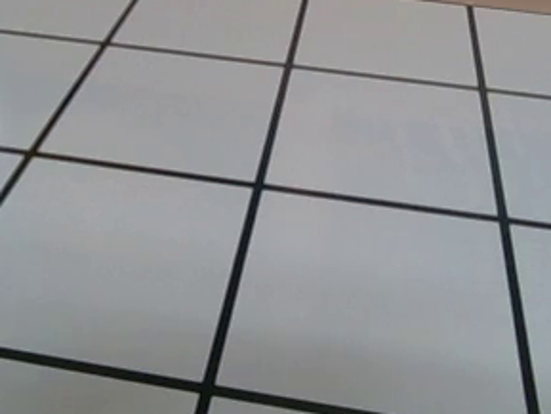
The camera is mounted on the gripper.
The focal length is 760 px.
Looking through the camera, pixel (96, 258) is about 10.9 inches away.
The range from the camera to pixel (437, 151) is 13.4 inches.
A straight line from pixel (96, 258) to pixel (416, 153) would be 5.8 inches long.
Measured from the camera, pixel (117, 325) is 10.1 inches away.
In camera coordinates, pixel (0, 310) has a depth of 10.1 inches.
